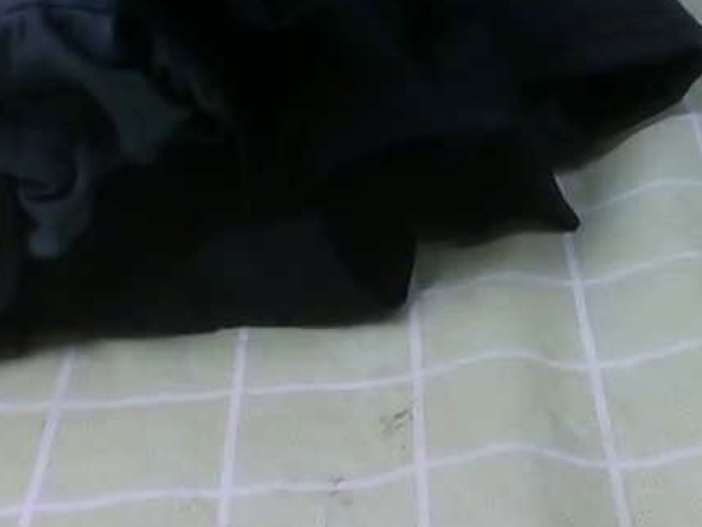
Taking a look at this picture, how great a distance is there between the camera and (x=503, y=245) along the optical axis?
0.43 metres

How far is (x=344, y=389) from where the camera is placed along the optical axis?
0.38m

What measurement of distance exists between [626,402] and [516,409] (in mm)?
28

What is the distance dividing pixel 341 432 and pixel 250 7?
10.7 cm

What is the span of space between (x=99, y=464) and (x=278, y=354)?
59mm

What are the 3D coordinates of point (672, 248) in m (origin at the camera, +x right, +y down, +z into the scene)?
(0.092, -0.004, 0.416)

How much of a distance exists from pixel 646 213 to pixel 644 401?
0.286 feet

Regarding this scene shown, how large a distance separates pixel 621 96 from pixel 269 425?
0.573ft

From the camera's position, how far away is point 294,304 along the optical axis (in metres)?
0.40

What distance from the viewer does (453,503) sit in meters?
0.34

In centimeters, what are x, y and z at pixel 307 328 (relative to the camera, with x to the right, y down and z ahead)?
(-1.2, 1.8, 40.6)

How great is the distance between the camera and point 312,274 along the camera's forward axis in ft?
1.29

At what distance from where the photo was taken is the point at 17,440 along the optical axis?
1.241 feet

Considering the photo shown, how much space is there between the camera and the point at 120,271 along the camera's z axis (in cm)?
39.7

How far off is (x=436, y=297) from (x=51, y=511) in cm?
12.3

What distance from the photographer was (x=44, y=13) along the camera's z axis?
1.132ft

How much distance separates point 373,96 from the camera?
1.228ft

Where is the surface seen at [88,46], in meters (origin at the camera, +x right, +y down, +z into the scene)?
(-0.061, -0.051, 0.349)
